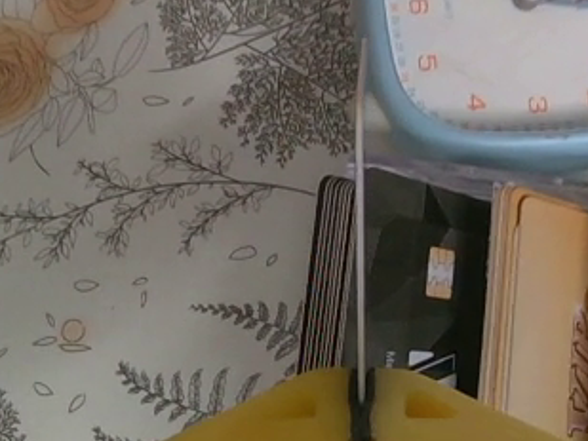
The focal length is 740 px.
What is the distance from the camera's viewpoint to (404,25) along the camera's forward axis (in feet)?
0.64

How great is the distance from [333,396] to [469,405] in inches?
0.58

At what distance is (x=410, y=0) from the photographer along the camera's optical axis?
0.20 m

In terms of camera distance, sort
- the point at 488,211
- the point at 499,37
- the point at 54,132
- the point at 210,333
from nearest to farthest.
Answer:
the point at 488,211
the point at 499,37
the point at 210,333
the point at 54,132

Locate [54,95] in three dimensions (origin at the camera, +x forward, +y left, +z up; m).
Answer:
(0.254, 0.081, 0.043)

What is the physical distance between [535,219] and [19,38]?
0.624ft

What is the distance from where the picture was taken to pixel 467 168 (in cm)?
17.5

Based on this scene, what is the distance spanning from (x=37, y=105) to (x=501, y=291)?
0.17m

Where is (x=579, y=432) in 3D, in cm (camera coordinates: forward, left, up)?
(16.1, -6.2, -4.6)

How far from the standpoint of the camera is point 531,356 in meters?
0.16

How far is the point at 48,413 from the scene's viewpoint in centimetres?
23.9

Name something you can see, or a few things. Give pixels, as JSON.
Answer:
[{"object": "thin edge-on card", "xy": [358, 196]}]

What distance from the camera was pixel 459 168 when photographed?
0.17 m

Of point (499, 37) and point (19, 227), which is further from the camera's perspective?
point (19, 227)

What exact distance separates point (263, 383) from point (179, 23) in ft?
0.39

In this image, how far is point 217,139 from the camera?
0.24 meters

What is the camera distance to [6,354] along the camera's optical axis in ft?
0.80
